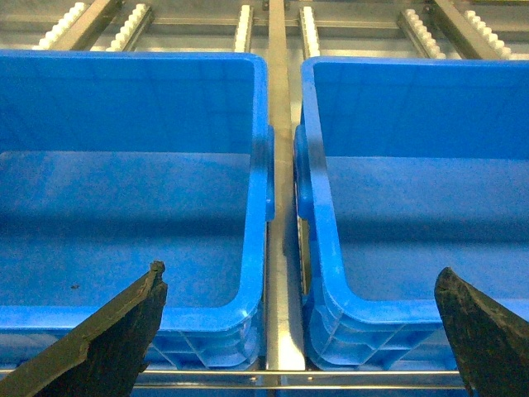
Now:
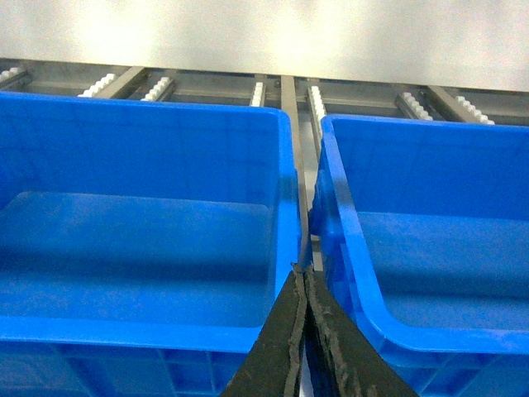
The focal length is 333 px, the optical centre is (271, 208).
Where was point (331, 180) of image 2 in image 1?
[306, 140]
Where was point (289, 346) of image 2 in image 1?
on the gripper
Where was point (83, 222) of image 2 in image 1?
[68, 181]
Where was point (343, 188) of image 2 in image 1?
[316, 150]
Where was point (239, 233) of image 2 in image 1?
[224, 186]
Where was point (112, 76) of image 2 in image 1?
[82, 5]
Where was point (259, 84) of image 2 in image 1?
[246, 8]
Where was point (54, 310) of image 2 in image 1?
[51, 271]
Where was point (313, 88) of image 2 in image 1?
[306, 9]
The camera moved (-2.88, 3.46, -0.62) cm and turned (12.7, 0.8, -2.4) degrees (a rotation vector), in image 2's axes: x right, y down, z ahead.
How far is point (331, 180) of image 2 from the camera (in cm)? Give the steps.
Match in image 1: (306, 140)
Lens distortion: small
Corrected for the turn = (306, 140) rotated by (-12.7, -0.8, 2.4) degrees = (302, 216)
Disparity in y = 216 - 180 = 36 px
Pixels from centre = 216 - 208 = 8 px
Depth = (focal length × move down - pixels from centre × move ahead) / disparity = (333 × 3.46 - 8 × (-0.62)) / 36 = (1152.18 - (-4.96)) / 36 = 1157.14 / 36 = 32.1 cm
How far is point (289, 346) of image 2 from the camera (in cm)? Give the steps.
Match in image 1: it moves with the camera, so can't triangulate
Estimated depth ≈ 6.9 cm
